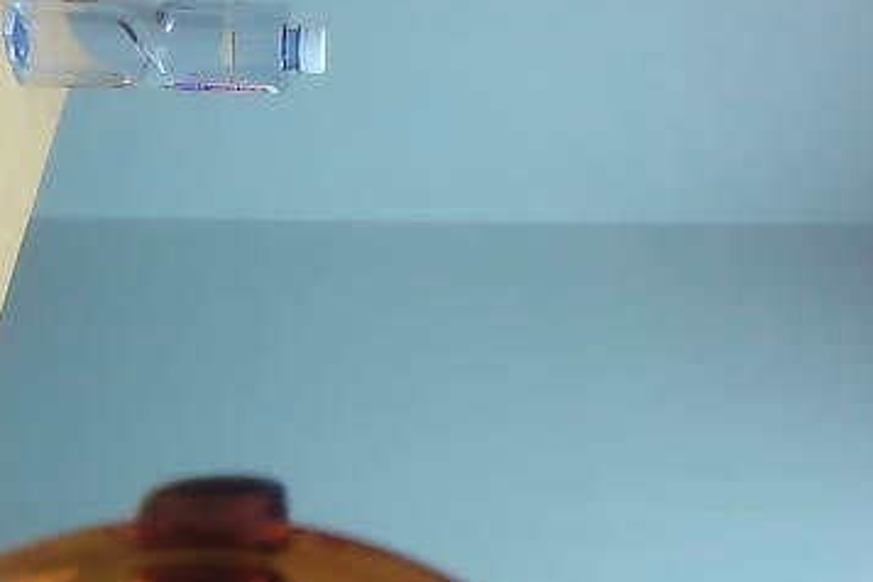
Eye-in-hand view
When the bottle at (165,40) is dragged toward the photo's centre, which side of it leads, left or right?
Right.
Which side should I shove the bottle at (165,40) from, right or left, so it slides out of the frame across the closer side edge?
Right.
